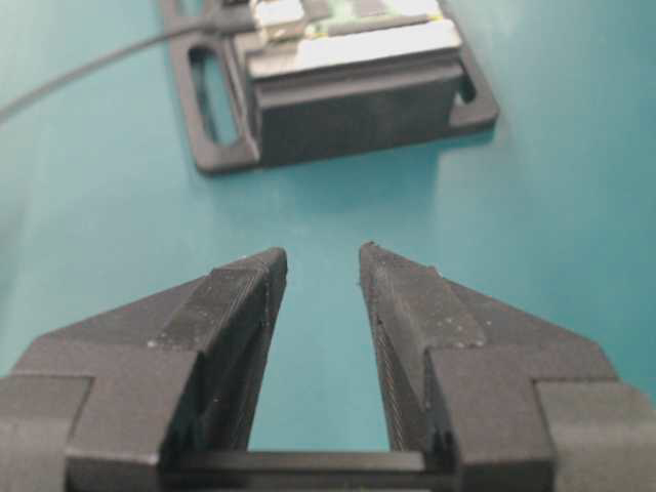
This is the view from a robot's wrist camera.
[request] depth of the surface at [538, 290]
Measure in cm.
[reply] It's roughly 29.2 centimeters from the lens.
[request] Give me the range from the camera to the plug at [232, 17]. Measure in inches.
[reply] It's about 12.3 inches away.
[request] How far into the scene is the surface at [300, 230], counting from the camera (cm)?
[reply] I'd say 31.6 centimeters.
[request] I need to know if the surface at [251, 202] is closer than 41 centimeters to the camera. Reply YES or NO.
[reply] YES.
